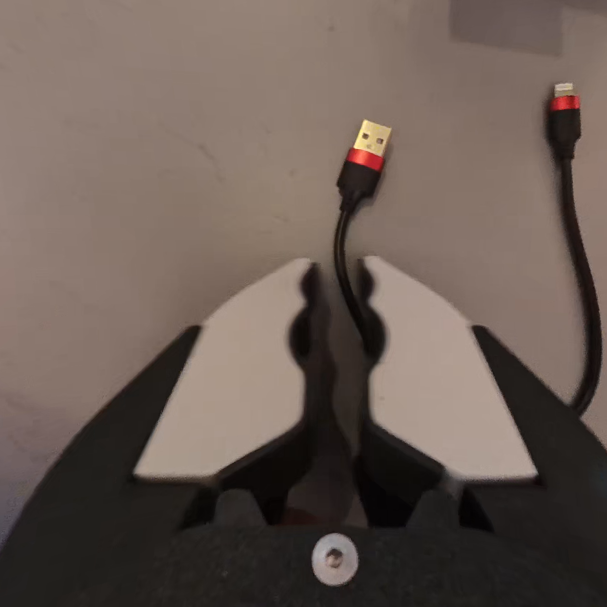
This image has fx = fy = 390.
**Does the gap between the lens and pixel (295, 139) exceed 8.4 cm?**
Yes.

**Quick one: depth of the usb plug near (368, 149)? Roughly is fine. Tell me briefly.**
Maybe 14 cm.

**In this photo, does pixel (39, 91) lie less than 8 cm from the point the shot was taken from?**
No.

